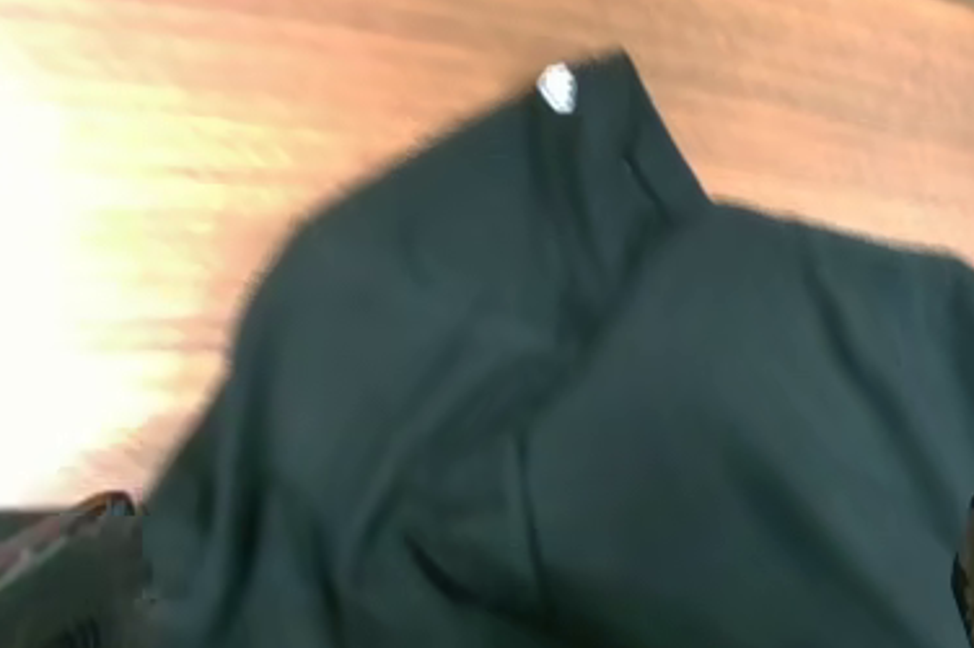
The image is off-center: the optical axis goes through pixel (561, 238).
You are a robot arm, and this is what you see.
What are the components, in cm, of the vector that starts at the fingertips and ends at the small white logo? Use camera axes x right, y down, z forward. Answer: 0.2, -10.2, 29.0
